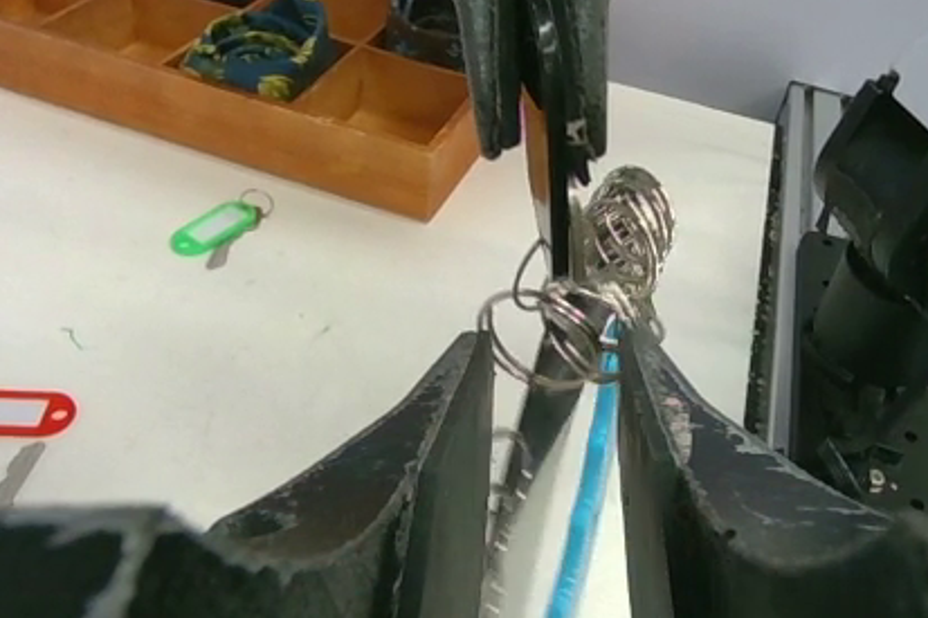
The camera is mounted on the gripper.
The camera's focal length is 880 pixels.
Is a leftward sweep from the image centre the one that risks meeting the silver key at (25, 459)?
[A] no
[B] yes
B
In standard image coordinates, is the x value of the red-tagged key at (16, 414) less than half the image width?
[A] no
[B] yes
B
